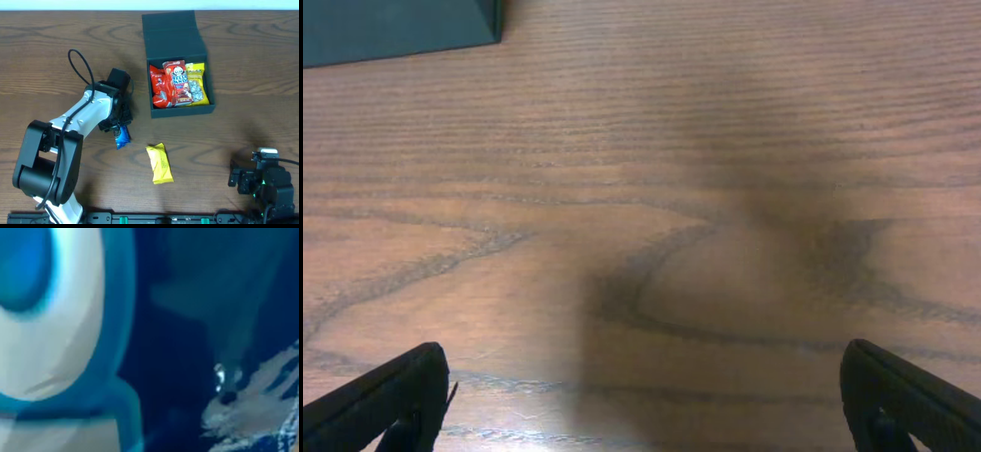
Depth to the spot at pixel (66, 367), please. Answer: 0.052 metres
What's the range from the camera to the blue packet at (130, 314)? Answer: 0.052 metres
How far from the camera would you say the spot at pixel (9, 284) is? Answer: 0.051 metres
I want to know how far the spot at pixel (242, 416) is from the camera. Answer: 0.060 metres
the spot at pixel (108, 275) further than 0.08 metres from cam Answer: nope
